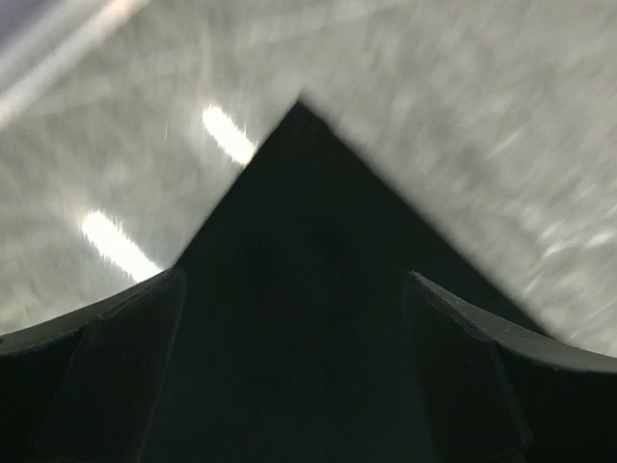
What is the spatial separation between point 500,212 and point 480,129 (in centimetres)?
6.4

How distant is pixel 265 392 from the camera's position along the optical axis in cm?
27.2

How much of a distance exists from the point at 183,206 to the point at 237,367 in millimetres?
118

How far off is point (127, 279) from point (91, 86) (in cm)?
12.2

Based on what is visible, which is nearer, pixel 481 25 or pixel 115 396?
pixel 115 396

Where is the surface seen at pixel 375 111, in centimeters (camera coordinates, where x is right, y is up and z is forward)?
(4.7, 8.4, 25.7)

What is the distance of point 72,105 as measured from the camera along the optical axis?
8.92 inches

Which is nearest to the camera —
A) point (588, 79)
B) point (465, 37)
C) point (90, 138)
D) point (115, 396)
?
point (115, 396)

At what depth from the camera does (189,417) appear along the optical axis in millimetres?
266

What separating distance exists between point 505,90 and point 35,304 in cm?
35.3

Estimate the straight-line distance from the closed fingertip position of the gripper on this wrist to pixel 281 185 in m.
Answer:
0.116

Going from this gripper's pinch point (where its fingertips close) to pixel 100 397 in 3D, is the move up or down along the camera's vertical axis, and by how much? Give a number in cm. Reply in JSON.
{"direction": "down", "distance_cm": 2.2}

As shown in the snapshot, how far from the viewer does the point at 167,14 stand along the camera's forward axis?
0.748 ft

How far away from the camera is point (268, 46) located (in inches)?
9.46

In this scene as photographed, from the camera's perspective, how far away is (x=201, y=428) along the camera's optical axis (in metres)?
0.268

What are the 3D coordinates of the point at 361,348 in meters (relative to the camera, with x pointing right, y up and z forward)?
(0.040, -0.085, 0.280)

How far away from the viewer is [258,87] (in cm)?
24.3

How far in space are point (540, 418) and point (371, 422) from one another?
0.257 metres

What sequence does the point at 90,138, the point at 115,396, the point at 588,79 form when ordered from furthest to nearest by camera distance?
the point at 588,79 > the point at 90,138 > the point at 115,396

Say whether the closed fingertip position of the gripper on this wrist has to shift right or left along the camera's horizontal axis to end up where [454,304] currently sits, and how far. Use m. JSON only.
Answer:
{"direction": "right", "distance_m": 0.047}

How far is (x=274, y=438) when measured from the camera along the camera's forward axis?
27.8 centimetres

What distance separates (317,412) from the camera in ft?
0.922

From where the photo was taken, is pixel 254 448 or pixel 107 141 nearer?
pixel 107 141

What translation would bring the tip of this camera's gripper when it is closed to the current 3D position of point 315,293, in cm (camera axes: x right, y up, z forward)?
(1.2, -2.5, 11.8)

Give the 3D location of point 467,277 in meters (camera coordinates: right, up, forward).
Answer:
(0.122, -0.033, 0.287)

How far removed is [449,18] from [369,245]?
165 millimetres

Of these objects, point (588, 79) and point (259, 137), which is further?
point (588, 79)
